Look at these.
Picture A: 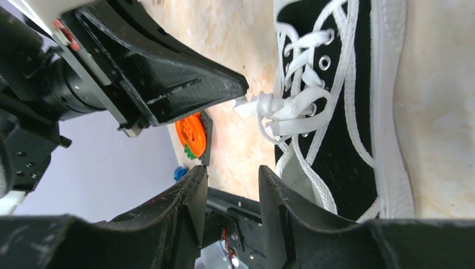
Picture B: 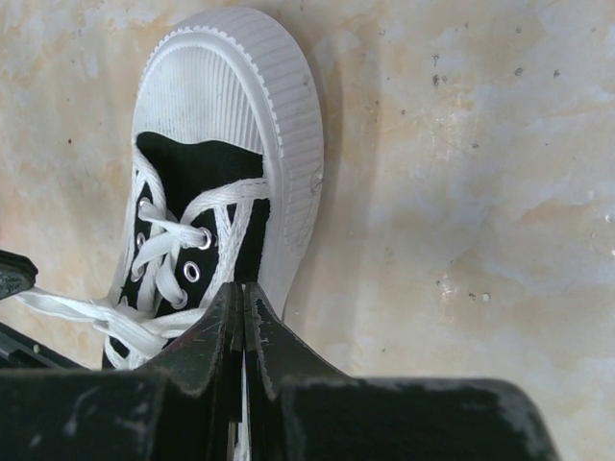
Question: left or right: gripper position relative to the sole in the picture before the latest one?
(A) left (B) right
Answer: A

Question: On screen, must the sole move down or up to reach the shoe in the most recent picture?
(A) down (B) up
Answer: A

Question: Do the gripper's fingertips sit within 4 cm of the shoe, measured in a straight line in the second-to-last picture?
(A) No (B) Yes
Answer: A

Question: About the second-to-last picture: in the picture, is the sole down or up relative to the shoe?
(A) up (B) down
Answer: A

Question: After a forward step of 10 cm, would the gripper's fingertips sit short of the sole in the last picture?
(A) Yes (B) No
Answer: B

